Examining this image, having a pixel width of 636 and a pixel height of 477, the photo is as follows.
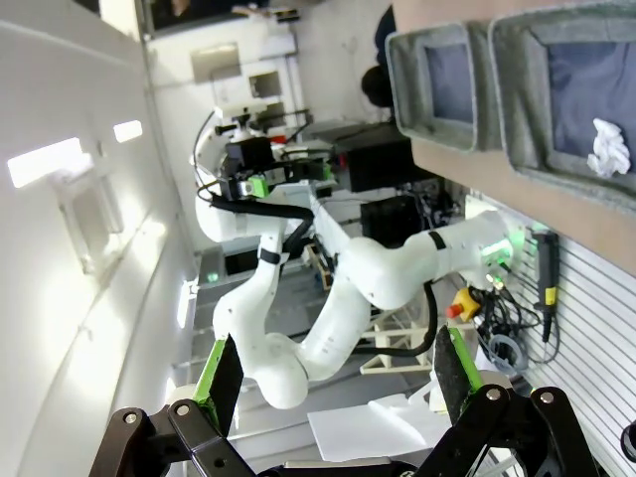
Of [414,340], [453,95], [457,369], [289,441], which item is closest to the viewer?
[457,369]

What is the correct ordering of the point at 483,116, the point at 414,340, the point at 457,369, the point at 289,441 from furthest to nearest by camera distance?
the point at 289,441
the point at 414,340
the point at 483,116
the point at 457,369

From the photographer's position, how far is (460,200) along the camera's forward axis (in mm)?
2327

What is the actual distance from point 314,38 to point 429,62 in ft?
14.313

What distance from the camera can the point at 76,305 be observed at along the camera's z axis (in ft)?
7.125

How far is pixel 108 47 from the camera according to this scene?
3.559 m

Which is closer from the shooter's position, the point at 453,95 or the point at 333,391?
the point at 453,95

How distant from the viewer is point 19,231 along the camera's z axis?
168.2cm

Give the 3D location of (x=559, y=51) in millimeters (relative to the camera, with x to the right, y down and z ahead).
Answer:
(325, -261, 353)

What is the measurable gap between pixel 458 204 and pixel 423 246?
1778mm

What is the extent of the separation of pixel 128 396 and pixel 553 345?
2.947m

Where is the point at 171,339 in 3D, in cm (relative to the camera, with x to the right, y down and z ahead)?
(-165.1, 105.7, 387.4)

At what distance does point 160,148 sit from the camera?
208.03 inches

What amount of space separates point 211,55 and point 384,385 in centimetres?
507.4

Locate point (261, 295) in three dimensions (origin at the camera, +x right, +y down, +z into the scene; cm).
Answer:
(-11.3, 10.2, 75.9)

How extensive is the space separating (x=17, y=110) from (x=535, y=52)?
2782 millimetres

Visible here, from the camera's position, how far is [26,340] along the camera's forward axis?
151.5 centimetres

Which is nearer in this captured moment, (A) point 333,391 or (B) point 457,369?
(B) point 457,369

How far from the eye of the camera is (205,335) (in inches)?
172.43

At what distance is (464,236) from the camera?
2.639 feet

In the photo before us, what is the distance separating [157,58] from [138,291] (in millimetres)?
3666

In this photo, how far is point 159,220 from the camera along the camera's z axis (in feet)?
14.882

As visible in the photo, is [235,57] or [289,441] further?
[235,57]
